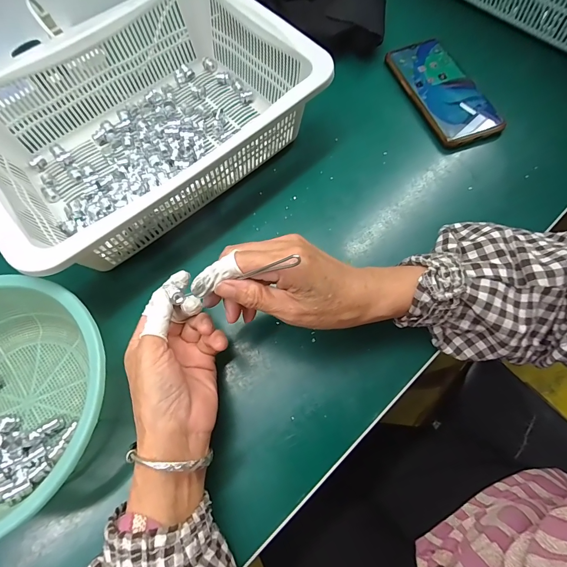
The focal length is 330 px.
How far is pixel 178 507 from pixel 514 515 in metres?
0.33

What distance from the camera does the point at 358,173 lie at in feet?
1.24

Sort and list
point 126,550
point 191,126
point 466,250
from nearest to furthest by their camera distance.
1. point 126,550
2. point 466,250
3. point 191,126

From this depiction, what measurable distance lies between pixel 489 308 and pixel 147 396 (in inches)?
9.94

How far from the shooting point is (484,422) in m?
0.58

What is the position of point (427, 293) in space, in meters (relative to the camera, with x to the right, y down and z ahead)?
(0.106, 0.008, 0.247)

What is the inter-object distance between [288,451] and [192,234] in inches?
9.09

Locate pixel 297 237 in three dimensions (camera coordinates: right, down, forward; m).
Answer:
(0.010, -0.032, 0.231)

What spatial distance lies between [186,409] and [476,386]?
56.1 cm

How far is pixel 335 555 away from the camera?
0.39 m

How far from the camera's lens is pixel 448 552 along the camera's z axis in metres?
0.36

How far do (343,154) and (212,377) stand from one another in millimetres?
283

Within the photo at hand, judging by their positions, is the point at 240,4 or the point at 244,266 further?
the point at 240,4

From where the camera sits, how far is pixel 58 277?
1.012 feet

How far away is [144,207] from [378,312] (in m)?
0.20

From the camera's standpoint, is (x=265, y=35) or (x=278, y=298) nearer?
(x=278, y=298)

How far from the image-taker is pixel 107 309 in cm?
33.3

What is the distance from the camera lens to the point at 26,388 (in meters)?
0.30

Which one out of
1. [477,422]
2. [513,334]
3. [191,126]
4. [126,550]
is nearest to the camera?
[126,550]

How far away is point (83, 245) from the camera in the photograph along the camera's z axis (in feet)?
0.86

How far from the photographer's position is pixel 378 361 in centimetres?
29.5

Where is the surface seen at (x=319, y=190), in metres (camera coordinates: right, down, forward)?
(0.040, -0.103, 0.370)

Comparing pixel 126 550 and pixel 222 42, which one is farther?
pixel 222 42
